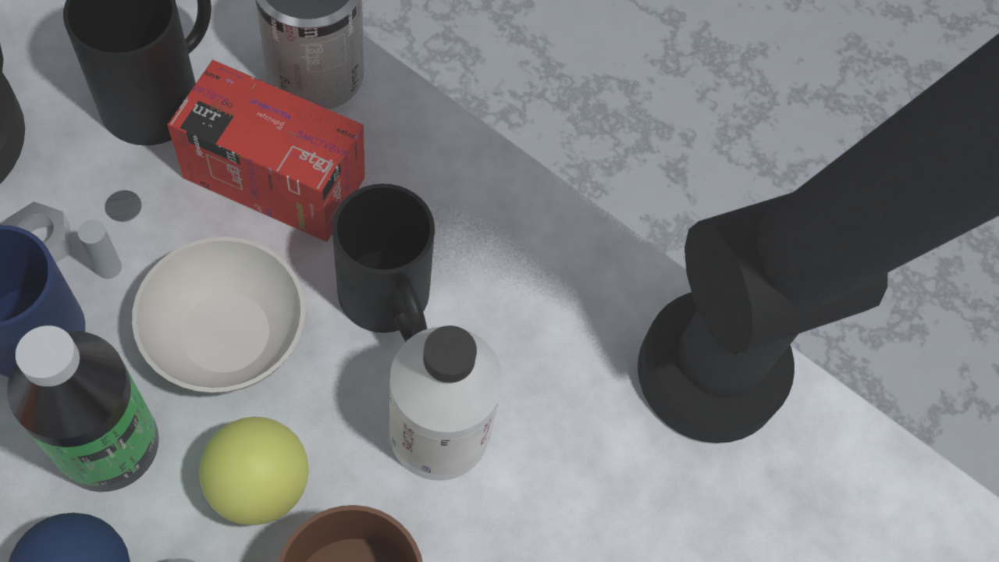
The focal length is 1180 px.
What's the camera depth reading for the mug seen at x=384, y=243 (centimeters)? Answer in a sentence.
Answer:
The mug seen at x=384, y=243 lies at roughly 83.7 centimetres from the camera.
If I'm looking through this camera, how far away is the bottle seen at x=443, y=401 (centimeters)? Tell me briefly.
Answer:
The bottle seen at x=443, y=401 sits 68.1 centimetres from the camera.
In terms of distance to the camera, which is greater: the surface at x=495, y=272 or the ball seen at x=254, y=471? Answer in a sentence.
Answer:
Comparing how far the surface at x=495, y=272 and the ball seen at x=254, y=471 are from the camera, the farther is the surface at x=495, y=272.
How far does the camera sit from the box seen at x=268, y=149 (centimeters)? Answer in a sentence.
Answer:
The estimated depth of the box seen at x=268, y=149 from the camera is 79.5 centimetres.
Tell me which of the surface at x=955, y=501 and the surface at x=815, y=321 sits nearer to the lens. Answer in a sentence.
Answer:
Between the surface at x=815, y=321 and the surface at x=955, y=501, the nearer to the camera turns out to be the surface at x=815, y=321.
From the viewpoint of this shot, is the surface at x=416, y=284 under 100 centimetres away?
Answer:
Yes
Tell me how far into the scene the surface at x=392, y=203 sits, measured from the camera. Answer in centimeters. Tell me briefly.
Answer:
The surface at x=392, y=203 sits 78.4 centimetres from the camera.
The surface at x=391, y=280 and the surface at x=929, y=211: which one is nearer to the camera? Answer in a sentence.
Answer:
In the depth comparison of the surface at x=391, y=280 and the surface at x=929, y=211, the closer one is the surface at x=929, y=211.
